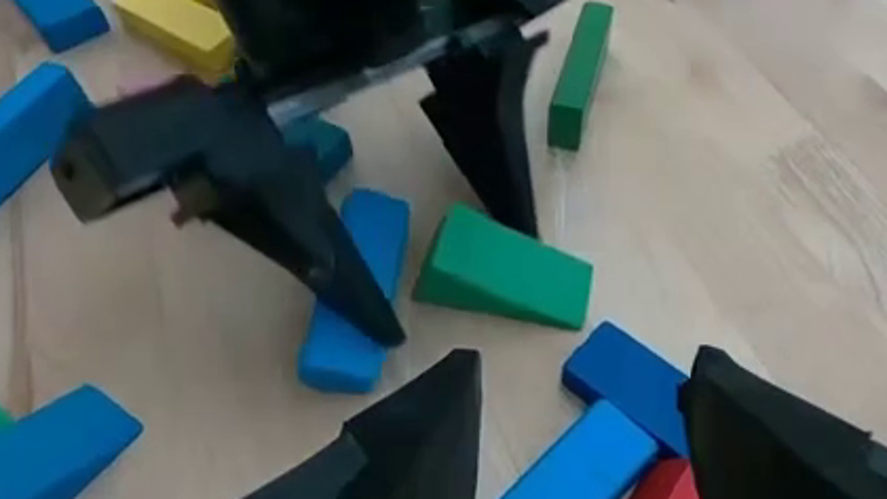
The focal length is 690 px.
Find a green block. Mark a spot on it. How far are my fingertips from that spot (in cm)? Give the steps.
Where the fingertips would meet: pixel (589, 372), depth ≈ 10.9 cm
Green block: pixel (495, 273), depth ≈ 24.4 cm
Ahead = object depth − fingertip depth = 24.4 − 10.9 = 13.5 cm
Right of the fingertips ≈ -2.0 cm
Down from the fingertips ≈ -1.2 cm
Straight-line distance = √(ahead² + right² + down²) = √(13.5² + (-2.0)² + (-1.2)²) = 13.7 cm
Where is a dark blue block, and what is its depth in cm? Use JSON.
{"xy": [53, 1], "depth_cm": 33.8}
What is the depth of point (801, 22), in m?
0.356
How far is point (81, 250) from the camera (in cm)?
26.8
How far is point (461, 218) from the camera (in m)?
0.249
